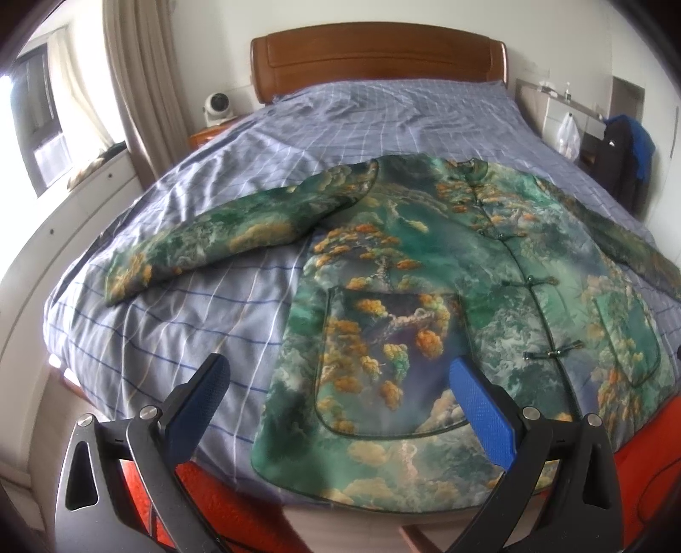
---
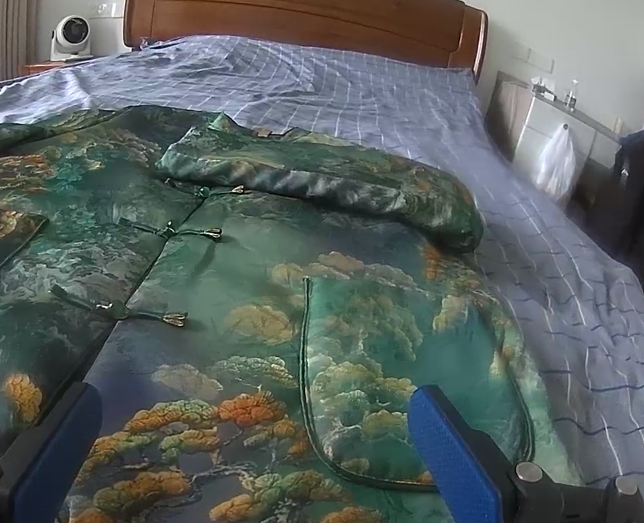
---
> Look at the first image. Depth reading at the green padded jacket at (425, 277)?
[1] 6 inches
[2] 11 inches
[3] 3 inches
2
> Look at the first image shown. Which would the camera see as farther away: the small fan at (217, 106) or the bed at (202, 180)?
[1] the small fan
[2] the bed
1
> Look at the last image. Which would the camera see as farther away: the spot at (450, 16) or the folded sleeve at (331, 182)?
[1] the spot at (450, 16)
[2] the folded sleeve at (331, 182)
1
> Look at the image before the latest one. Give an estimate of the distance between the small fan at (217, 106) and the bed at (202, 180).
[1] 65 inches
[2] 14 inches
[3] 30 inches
1
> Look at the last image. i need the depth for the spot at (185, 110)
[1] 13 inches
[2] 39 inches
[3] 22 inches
3
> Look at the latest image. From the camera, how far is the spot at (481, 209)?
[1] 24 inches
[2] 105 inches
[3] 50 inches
1
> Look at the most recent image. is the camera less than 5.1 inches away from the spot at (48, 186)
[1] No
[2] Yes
1
